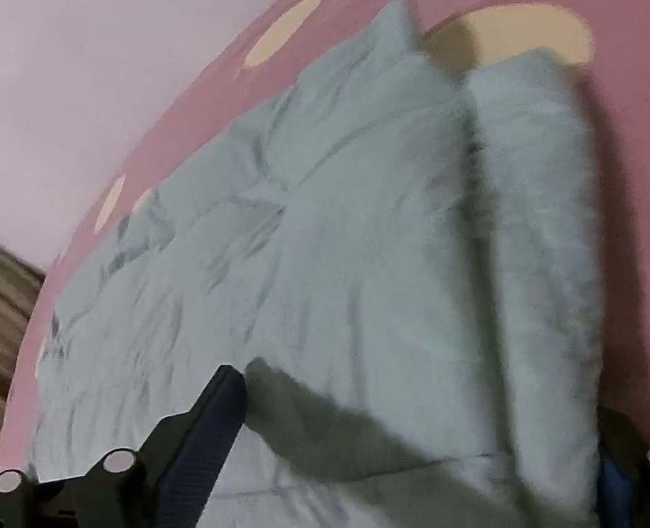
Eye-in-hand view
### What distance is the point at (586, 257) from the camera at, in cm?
Roughly 9.1 cm.

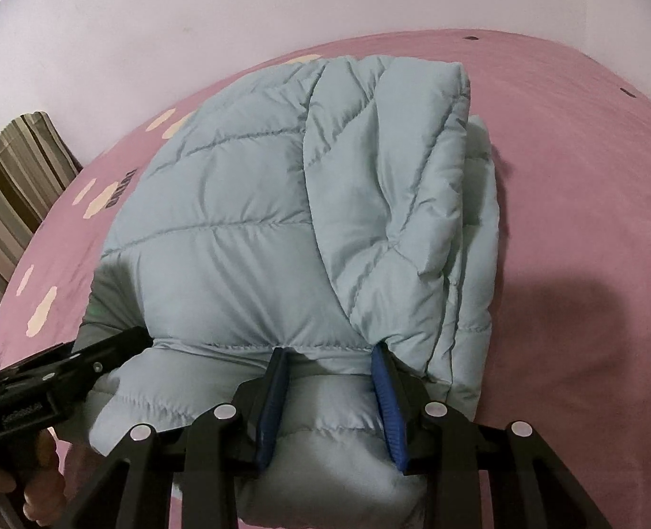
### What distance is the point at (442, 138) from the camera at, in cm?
Roughly 10.3 cm.

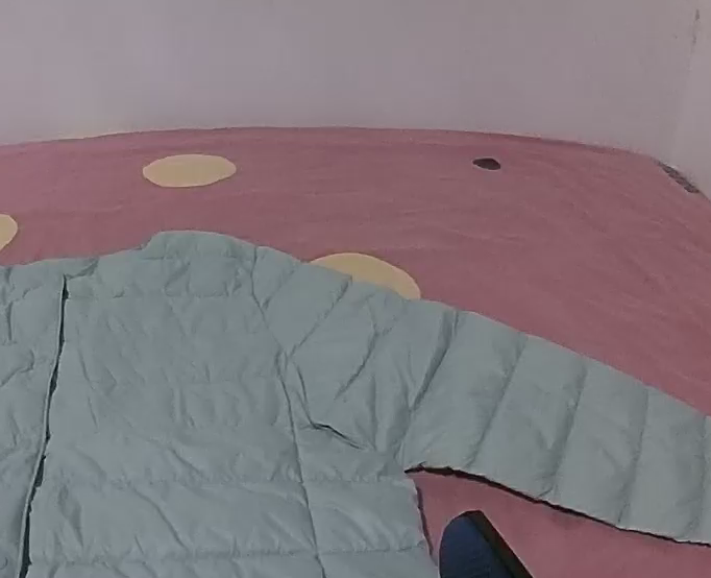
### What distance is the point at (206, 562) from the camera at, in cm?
Roughly 25.8 cm.

